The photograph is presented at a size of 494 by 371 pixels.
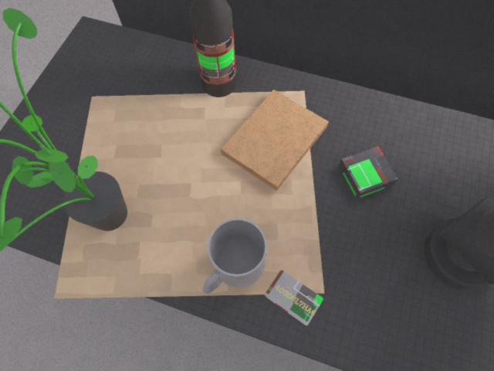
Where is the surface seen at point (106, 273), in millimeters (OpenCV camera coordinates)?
(-247, 154, 670)

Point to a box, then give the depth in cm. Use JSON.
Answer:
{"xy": [274, 139], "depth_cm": 75.3}

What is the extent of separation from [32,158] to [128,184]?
21.2cm

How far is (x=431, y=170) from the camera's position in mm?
742

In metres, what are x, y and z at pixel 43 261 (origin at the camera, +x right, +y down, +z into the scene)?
(-0.711, 0.266, 1.331)

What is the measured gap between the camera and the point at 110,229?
2.265 ft

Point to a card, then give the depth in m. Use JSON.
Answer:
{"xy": [293, 297], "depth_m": 0.645}

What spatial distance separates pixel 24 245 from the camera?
69.5 cm

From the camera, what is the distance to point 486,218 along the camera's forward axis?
525mm

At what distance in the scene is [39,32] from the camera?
1.787 meters

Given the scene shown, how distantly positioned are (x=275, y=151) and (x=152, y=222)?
10.65 inches

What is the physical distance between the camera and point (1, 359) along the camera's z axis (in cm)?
120.4

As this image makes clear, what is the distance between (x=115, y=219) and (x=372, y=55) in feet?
2.276

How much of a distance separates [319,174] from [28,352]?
1104 mm

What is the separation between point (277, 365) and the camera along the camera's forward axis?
118.0 centimetres

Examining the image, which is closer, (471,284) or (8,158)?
(471,284)

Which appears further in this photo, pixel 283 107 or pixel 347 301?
pixel 283 107

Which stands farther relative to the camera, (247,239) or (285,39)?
(285,39)

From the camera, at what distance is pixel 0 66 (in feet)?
5.590
